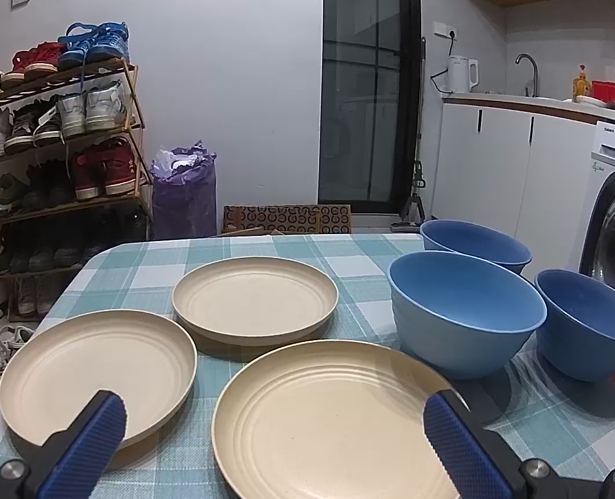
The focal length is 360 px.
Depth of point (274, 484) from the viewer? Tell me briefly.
Roughly 19.7 centimeters from the viewpoint.
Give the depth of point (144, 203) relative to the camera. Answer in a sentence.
That's 105.3 centimeters.
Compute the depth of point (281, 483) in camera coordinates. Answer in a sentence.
It's 19.9 centimeters away.
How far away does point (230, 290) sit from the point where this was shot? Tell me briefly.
Estimated at 45.0 centimeters.
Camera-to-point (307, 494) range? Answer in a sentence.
The depth is 19.5 centimeters.
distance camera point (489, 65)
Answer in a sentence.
I'd estimate 195.1 centimeters.
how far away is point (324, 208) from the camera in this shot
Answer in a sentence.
The depth is 140.3 centimeters.
